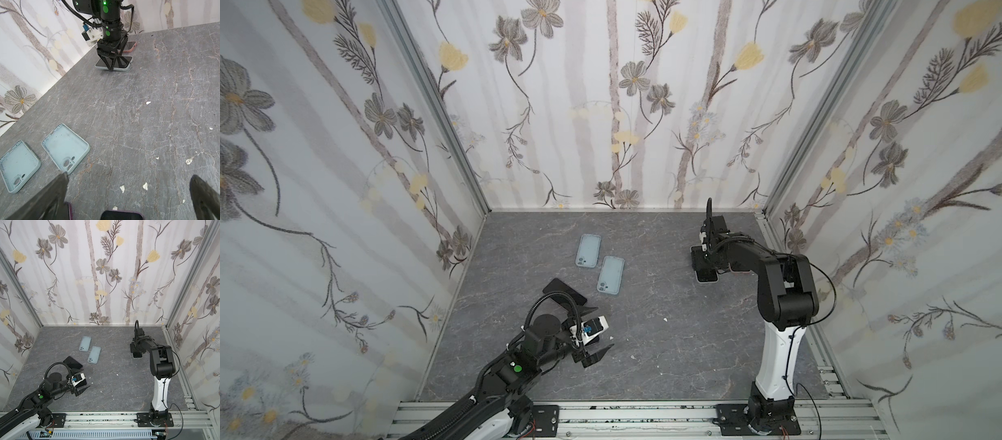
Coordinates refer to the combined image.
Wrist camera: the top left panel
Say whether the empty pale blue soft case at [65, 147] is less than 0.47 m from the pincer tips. Yes.
